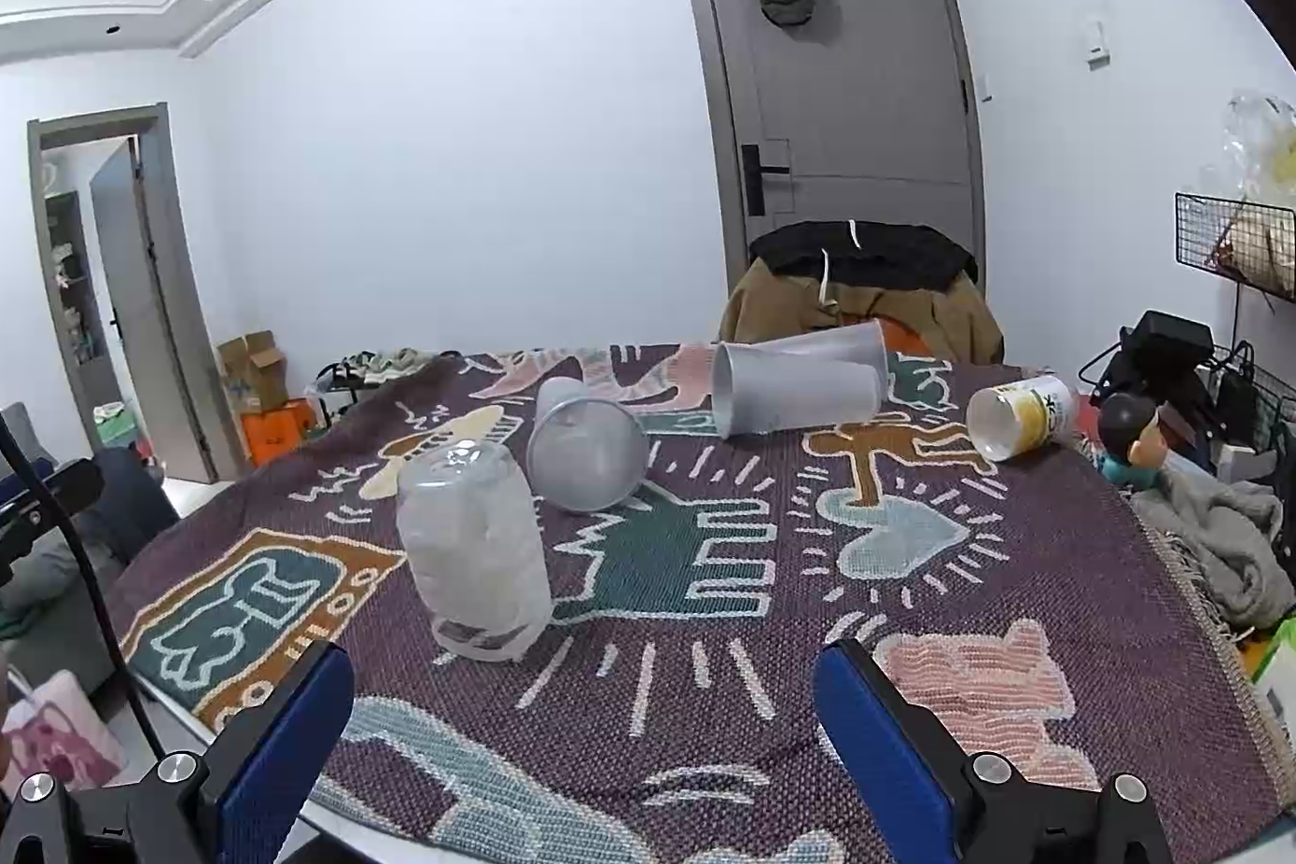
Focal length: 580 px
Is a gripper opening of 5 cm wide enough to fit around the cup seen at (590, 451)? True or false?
False
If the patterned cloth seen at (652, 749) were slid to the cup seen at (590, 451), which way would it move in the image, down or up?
Up
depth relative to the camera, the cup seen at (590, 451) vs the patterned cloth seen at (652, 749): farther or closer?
Farther
